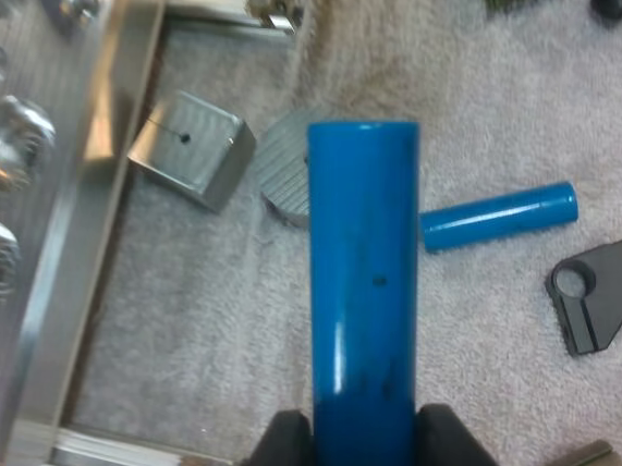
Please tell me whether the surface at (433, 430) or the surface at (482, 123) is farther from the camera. the surface at (482, 123)
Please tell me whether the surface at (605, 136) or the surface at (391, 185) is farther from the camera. the surface at (605, 136)
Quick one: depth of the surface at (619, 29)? 30.4cm
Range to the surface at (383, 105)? 31.7cm
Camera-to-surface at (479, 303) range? 28.7cm
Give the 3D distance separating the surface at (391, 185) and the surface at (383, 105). 24.0cm
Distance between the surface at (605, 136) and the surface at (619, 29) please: 5.2cm
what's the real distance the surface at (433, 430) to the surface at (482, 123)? 24.1cm
